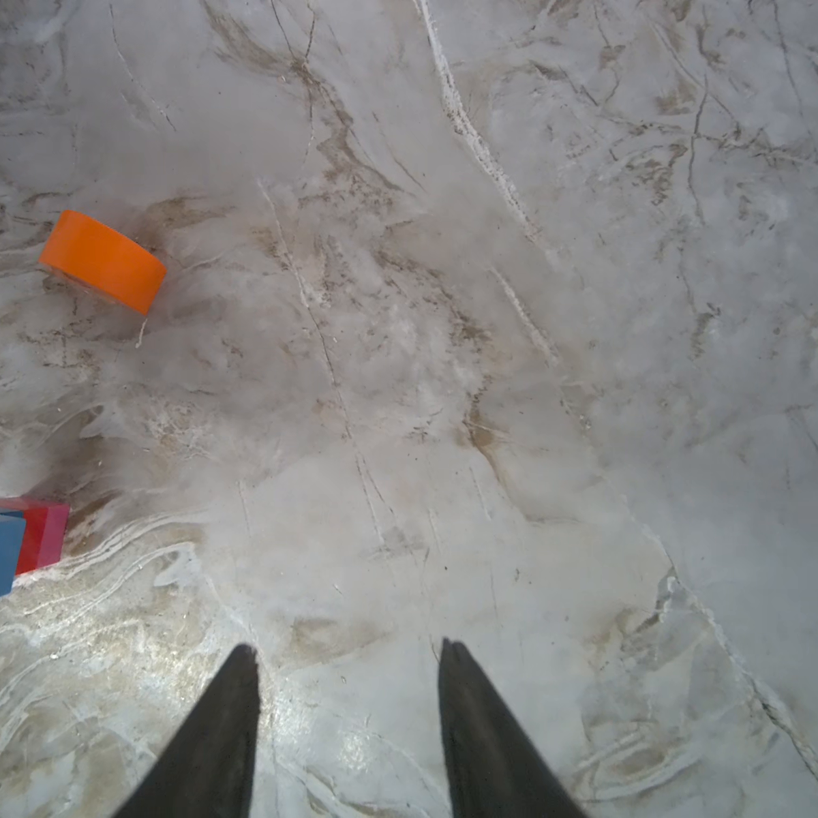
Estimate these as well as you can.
To point right at the orange dome at pixel [103, 260], I need to shift 14 cm left and 4 cm up.
Only counting the approach direction, the orange dome at pixel [103, 260] is forward of the fingertip plane by 20 cm.
